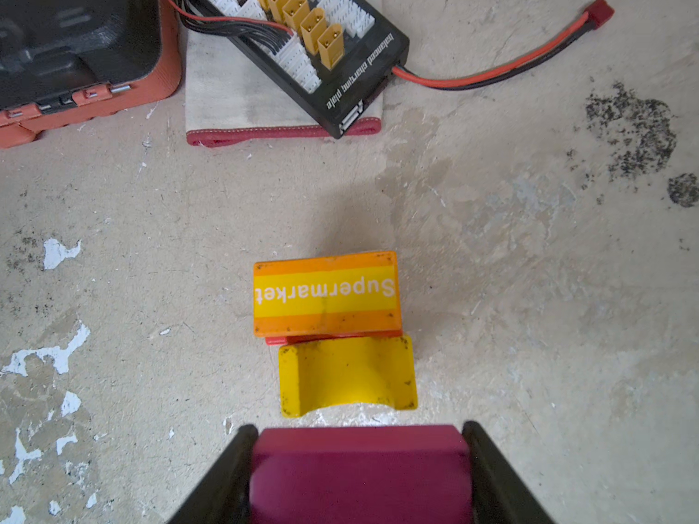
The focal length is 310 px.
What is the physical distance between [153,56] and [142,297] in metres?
0.144

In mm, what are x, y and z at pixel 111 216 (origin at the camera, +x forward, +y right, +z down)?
(224, -167, -30)

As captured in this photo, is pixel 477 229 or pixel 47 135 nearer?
pixel 477 229

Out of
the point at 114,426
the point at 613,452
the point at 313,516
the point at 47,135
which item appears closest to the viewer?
the point at 313,516

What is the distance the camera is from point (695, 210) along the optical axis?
0.578 feet

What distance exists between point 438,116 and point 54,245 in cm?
28.0

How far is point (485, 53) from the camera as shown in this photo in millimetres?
204

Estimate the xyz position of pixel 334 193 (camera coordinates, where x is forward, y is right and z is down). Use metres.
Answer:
(0.205, -0.009, -0.041)

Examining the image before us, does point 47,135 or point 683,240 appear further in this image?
point 47,135

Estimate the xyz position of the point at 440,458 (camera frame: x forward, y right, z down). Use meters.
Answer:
(0.078, 0.023, 0.047)

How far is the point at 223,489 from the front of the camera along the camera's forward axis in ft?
0.237

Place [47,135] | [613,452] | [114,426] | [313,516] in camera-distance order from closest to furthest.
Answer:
[313,516] → [613,452] → [114,426] → [47,135]

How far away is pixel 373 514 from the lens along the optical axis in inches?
3.02

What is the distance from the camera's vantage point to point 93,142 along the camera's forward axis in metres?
0.234

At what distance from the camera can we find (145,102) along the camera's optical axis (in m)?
0.222

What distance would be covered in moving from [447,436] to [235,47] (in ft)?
0.799

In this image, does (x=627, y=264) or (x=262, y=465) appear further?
(x=627, y=264)

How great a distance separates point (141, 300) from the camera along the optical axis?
212mm

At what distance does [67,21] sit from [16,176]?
0.130 m

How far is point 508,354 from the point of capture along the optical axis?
179 mm

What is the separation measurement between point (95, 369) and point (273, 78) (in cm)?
21.5

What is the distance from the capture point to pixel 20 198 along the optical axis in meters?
0.235

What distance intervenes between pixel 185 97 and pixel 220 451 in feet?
0.706
